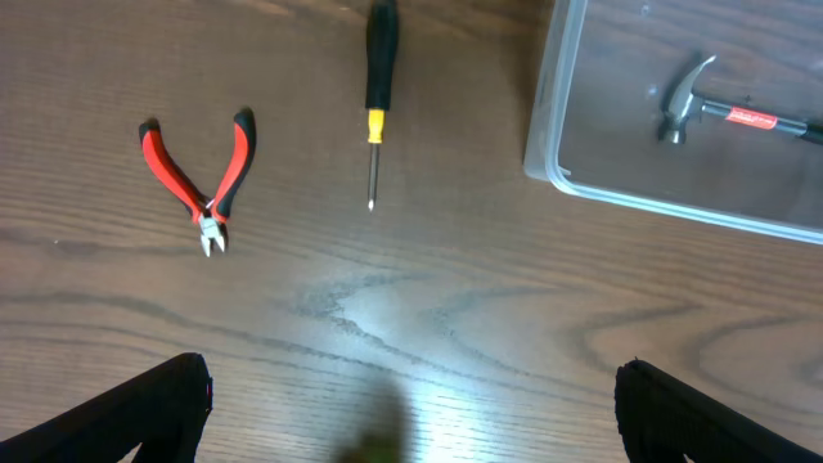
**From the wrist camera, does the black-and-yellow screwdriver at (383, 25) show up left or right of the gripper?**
left

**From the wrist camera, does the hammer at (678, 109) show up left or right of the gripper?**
right

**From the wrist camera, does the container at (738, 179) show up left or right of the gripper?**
right

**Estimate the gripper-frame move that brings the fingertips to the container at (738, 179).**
right 0.252 m, down 0.033 m and forward 0.237 m

